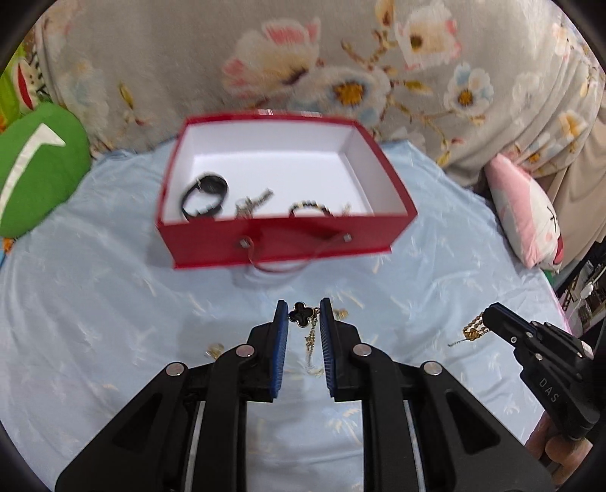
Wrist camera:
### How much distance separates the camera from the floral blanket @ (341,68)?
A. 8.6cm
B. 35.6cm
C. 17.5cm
B.

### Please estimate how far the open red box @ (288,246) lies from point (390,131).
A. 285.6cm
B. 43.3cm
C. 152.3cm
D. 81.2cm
B.

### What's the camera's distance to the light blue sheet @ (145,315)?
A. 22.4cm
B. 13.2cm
A.

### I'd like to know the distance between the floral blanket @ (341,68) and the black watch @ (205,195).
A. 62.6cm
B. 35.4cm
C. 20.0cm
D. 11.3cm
B.

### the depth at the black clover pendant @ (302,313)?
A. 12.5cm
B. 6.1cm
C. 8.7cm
A.

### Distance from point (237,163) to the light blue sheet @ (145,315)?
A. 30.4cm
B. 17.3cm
A.

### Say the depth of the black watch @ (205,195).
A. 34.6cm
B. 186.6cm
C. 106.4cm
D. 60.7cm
A.

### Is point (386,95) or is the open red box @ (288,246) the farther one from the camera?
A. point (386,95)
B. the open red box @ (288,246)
A.

